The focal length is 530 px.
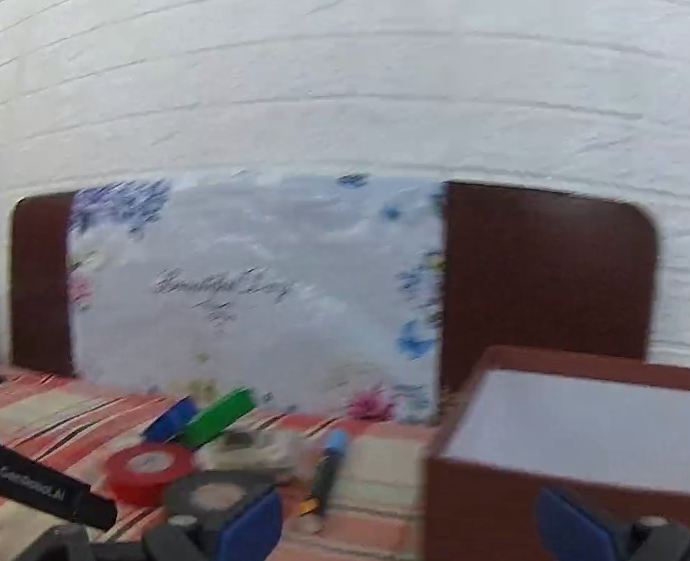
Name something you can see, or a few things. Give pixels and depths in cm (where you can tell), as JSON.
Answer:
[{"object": "blue roll", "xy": [171, 416], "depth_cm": 38.9}, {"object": "red tape roll", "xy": [149, 471], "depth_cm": 33.4}, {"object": "floral board", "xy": [253, 292], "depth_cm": 53.6}, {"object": "open brown box", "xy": [675, 507]}, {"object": "black tape roll", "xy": [217, 494]}, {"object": "blue-capped marker", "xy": [327, 467], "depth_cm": 35.8}]

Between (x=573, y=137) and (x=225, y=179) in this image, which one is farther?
(x=225, y=179)

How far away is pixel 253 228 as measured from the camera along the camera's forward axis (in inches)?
21.09

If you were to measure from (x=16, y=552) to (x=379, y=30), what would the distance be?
542mm

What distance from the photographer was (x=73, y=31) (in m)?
0.643

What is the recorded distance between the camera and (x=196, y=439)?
371mm

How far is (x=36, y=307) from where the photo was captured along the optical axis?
2.128 feet

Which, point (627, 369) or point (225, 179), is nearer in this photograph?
point (627, 369)

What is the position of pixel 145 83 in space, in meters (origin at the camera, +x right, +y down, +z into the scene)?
(-0.252, -0.252, 0.602)

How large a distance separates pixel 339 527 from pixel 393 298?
0.240m

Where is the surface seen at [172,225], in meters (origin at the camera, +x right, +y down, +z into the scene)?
(-0.190, -0.065, 0.565)

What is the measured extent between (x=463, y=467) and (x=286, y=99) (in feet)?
1.525

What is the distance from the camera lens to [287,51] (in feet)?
1.783

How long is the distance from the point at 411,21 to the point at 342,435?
0.408 m

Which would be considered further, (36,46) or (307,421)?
(36,46)

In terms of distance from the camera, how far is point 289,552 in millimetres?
272

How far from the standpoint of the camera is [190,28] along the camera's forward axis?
58.0 centimetres

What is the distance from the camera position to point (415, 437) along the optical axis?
44.2 centimetres
